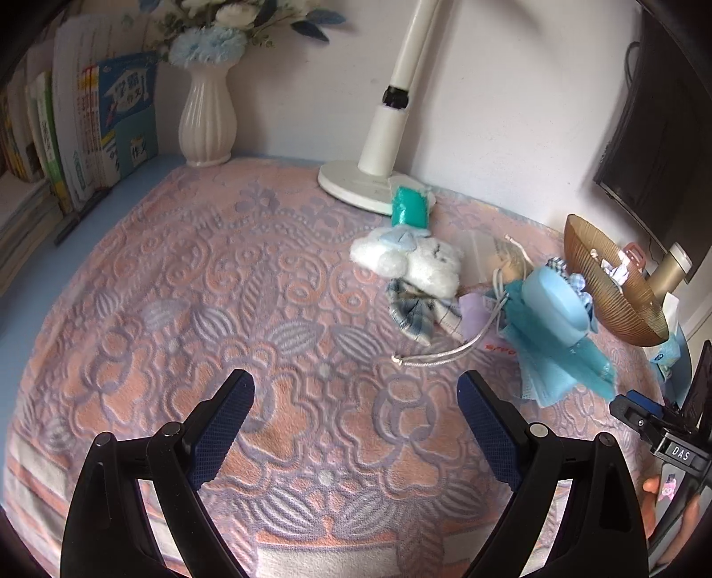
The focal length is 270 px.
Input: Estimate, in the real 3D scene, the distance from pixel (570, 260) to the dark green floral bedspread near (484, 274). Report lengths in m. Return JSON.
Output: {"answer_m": null}
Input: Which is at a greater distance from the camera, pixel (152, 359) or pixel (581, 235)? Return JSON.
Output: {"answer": "pixel (581, 235)"}
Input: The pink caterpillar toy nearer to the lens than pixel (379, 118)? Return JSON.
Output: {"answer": null}
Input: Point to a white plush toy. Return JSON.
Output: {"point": [410, 260]}
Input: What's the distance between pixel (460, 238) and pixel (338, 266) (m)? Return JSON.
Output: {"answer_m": 0.145}
